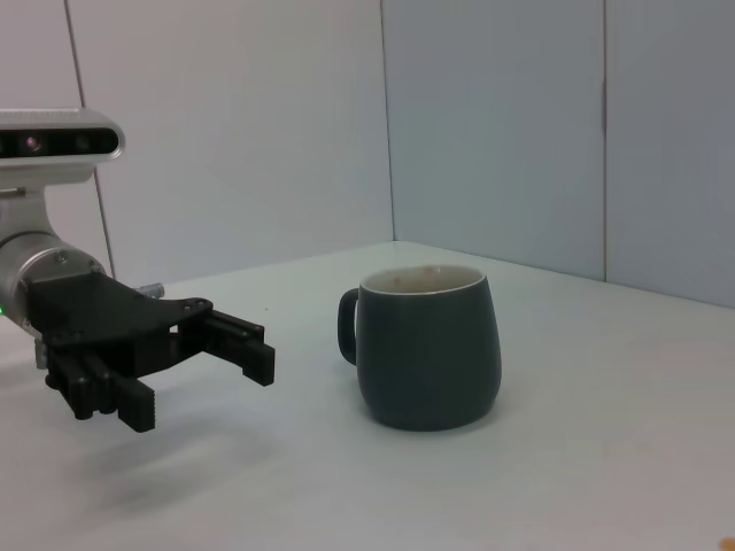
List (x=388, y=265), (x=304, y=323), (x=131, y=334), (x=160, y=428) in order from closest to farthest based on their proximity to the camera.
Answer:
(x=131, y=334) → (x=160, y=428) → (x=304, y=323) → (x=388, y=265)

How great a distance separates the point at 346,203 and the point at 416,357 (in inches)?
23.56

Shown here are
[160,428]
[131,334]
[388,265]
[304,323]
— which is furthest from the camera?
[388,265]

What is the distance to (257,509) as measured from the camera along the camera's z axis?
1.186 ft

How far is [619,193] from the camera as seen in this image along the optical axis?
69.8 centimetres

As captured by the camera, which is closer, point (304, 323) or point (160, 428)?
point (160, 428)

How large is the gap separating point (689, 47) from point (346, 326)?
38.5cm

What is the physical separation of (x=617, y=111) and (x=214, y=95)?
1.564 ft

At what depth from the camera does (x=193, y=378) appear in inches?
21.87

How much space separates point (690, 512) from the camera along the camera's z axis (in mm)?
331

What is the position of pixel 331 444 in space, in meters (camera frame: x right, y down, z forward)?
(-0.027, 0.103, 0.426)

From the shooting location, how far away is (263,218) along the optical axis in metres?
0.937

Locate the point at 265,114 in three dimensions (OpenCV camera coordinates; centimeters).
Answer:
(-14.2, -21.2, 90.5)

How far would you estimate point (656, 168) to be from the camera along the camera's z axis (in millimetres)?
657

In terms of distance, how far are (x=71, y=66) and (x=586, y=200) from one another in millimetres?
580

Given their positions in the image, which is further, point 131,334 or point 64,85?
point 64,85

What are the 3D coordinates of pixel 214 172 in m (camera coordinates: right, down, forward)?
(-0.205, -0.133, 0.887)

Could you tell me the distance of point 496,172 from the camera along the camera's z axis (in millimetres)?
841

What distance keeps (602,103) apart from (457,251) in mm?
302

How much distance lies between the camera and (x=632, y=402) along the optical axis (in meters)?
0.454

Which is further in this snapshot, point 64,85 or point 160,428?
point 64,85

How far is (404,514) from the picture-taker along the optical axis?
1.137 feet

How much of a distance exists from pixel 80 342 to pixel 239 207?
581 millimetres
